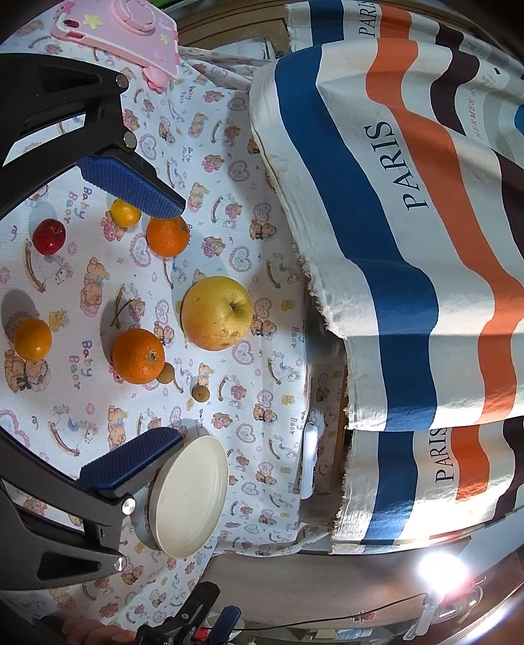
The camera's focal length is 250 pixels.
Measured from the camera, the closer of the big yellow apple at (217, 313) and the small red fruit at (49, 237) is the small red fruit.
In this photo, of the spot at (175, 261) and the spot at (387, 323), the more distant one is the spot at (175, 261).
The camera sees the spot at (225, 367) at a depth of 359 millimeters.
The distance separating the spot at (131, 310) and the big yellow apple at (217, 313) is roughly 92 millimeters.
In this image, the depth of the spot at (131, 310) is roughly 221 millimeters.
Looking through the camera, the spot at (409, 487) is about 248 millimeters away.
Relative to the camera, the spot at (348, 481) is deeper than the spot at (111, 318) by 95 millimeters.
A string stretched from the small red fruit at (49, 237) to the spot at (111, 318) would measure 97 millimeters.
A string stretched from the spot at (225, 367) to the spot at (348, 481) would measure 259 millimeters.
